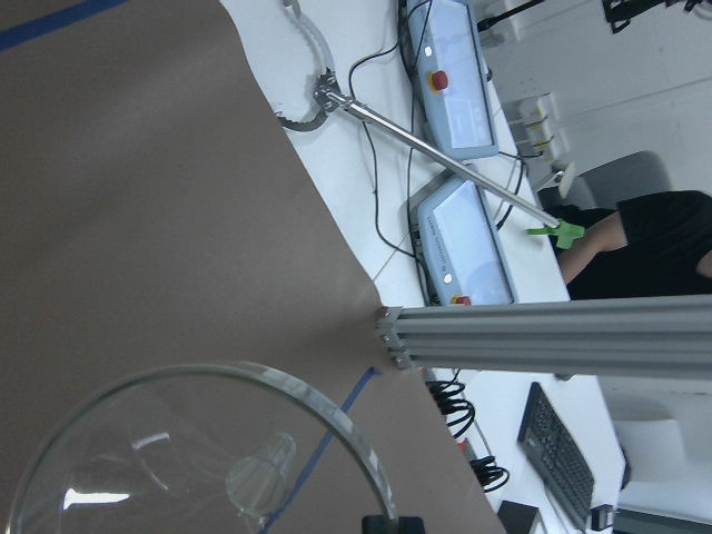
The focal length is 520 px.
how far apart the spot at pixel 460,18 and the aluminium post seen at 555,334
Answer in mm. 684
What's the distance from my viewpoint to the aluminium post seen at 555,334 in mm? 430
Estimate, in the real 3D scene, the distance from the spot at pixel 634,57 to the spot at pixel 363,167. Answer in mm. 1760
